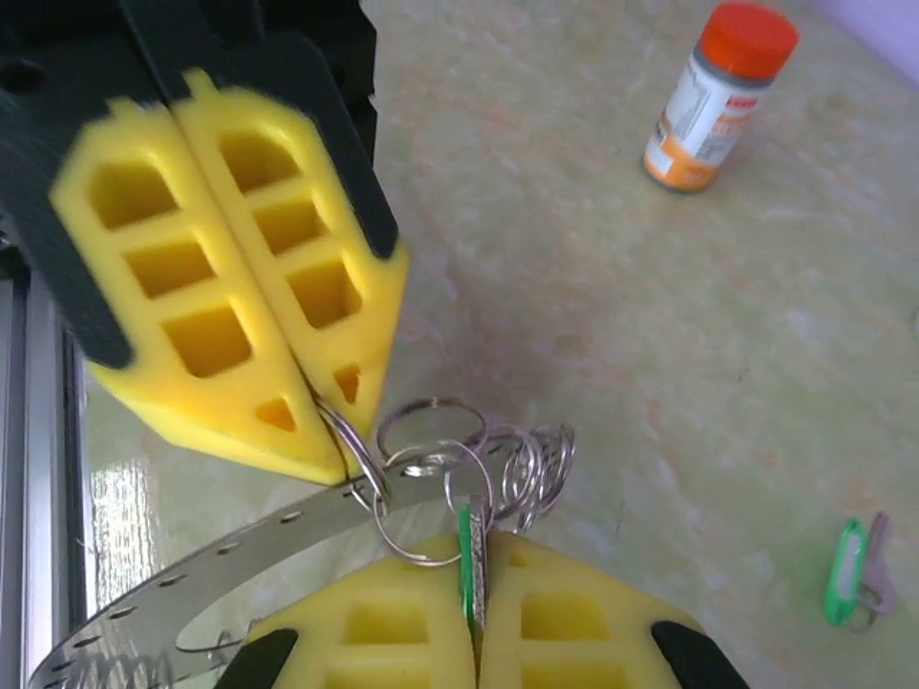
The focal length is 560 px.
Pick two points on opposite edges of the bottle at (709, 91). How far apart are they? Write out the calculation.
Physical span ≈ 4.9 cm
Endpoints: (682, 75), (750, 116)
Span in pixels = sqrt((750 - 682)^2 + (116 - 75)^2) = 79 px
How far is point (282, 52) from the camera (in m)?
0.090
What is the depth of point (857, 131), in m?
0.473
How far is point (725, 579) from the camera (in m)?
0.255
